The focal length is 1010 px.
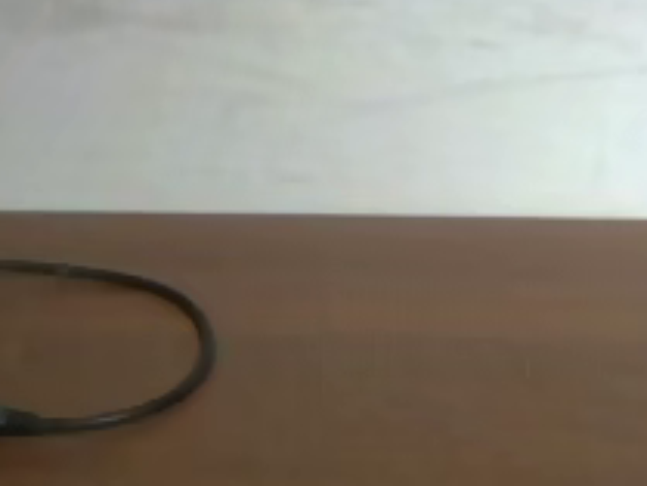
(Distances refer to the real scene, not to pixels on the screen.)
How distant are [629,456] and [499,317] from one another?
0.394 feet

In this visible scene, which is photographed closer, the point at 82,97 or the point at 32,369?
the point at 32,369

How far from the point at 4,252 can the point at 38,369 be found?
0.137m

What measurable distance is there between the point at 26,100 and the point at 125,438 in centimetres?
27.0

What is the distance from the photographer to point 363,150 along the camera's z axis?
2.018 feet

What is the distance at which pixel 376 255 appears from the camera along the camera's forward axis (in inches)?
22.65

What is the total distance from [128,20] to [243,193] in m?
0.121

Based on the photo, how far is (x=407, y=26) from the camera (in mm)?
584

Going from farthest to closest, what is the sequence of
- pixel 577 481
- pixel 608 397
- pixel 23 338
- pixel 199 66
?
pixel 199 66, pixel 23 338, pixel 608 397, pixel 577 481

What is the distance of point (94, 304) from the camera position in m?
0.522

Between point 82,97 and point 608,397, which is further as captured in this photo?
point 82,97

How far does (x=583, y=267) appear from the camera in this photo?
0.558m

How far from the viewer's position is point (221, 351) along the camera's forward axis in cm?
48.0

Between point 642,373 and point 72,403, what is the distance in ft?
0.851

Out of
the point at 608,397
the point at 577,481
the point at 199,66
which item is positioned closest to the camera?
the point at 577,481

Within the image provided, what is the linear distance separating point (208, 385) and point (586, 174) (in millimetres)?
289

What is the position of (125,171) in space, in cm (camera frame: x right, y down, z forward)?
(-12.1, -4.2, 62.6)

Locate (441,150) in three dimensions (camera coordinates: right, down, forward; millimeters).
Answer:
(71, -54, 614)

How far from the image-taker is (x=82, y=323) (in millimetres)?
505

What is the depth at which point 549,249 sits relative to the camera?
1.902ft

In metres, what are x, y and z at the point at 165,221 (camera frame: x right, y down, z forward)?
(-0.095, -0.012, 0.617)

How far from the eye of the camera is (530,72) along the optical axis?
1.942ft
